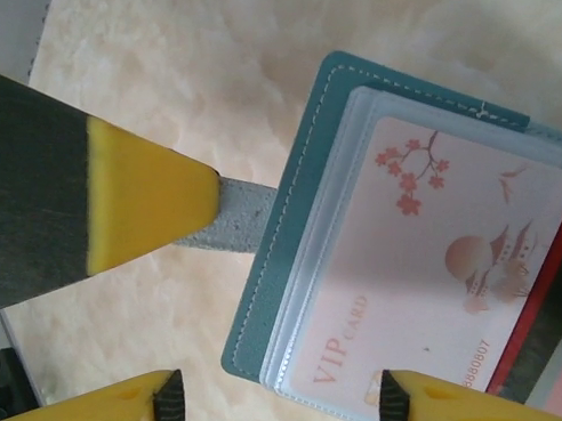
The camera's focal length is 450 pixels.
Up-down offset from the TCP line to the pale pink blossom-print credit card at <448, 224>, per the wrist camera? up 22mm
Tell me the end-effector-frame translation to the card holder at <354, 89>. right 19mm, up 52mm and forward 54mm
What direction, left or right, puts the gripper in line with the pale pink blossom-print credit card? right
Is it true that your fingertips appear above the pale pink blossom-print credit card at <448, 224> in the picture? no
